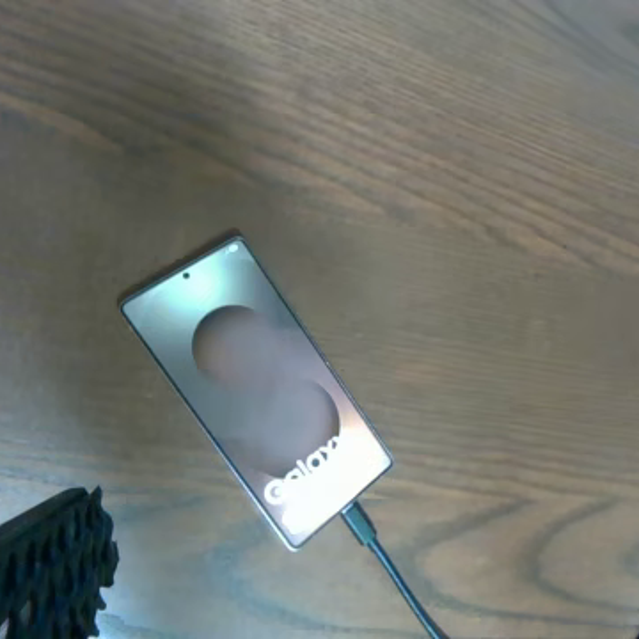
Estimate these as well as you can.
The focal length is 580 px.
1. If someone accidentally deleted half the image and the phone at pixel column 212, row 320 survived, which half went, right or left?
right
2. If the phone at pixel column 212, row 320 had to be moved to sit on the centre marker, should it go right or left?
right
